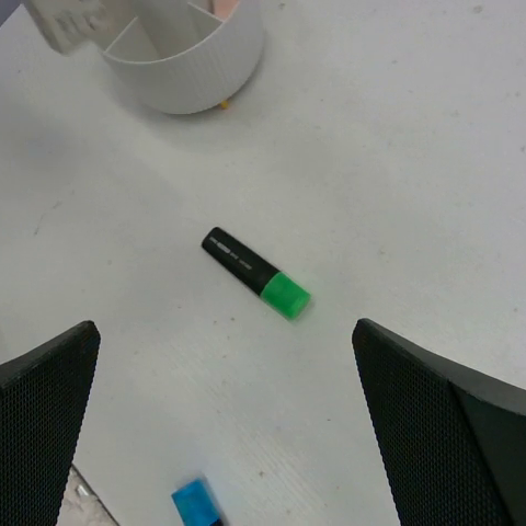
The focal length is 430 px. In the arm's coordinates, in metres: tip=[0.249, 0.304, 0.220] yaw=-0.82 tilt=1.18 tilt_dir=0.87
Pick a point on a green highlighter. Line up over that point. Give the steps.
Green highlighter: pixel (263, 278)
Spot straight below the gripper: (300, 363)
Error right in the picture ≈ -0.025 m
Error up in the picture ≈ 0.067 m
Picture right, in the arm's axes = (cos(yaw), sin(yaw)) = (cos(-0.82), sin(-0.82)) = (0.682, -0.731)
Picture up, in the arm's axes = (-sin(yaw), cos(yaw)) = (0.731, 0.682)
Move = error right · picture right + error up · picture up = -0.025 · (0.682, -0.731) + 0.067 · (0.731, 0.682) = (0.032, 0.064) m
New position = tip + move = (0.249, 0.304) + (0.032, 0.064) = (0.281, 0.368) m
Distance to move = √(0.032² + 0.064²) = 0.072 m
Lined up to begin with (within 0.02 m)? 0.072 ≥ 0.02, so no
